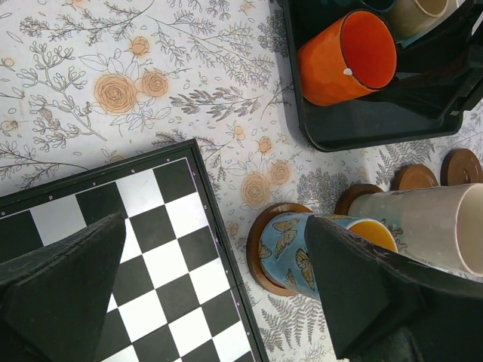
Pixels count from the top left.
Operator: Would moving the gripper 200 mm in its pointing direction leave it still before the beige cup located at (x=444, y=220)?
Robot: no
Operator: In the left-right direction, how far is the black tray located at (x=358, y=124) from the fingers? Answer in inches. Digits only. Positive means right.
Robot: +7.7
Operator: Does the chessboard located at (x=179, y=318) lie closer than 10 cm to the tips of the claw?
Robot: no
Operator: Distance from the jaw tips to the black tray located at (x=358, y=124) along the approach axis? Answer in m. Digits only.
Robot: 0.276
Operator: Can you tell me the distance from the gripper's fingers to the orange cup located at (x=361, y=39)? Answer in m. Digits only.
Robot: 0.333
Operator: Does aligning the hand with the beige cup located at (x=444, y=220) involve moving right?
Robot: yes
